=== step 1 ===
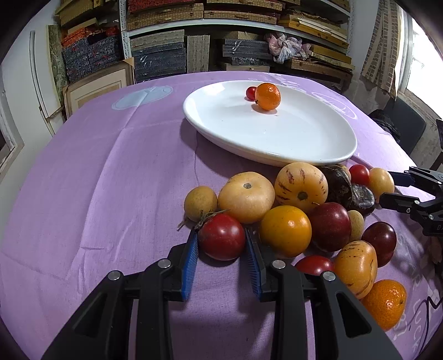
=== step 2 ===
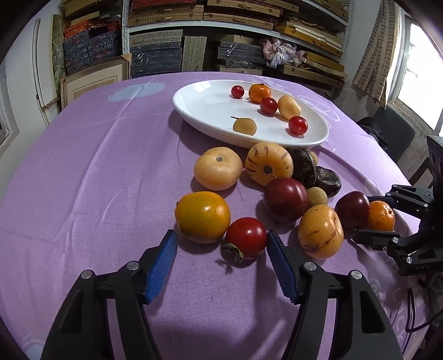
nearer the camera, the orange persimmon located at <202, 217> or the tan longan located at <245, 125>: orange persimmon
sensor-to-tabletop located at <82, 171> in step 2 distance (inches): 6.4
